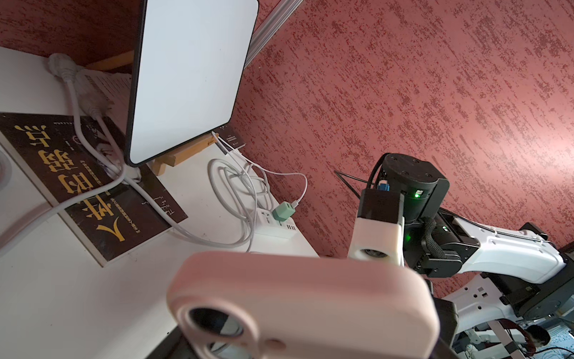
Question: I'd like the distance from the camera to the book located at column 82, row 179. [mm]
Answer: 327 mm.

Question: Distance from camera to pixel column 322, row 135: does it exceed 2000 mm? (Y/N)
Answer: N.

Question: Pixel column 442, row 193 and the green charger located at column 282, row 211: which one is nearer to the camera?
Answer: Pixel column 442, row 193.

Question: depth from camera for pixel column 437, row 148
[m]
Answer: 0.678 m.

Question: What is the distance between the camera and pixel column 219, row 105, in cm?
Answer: 58.3 cm.

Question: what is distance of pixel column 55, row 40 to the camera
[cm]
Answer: 41.4 cm.

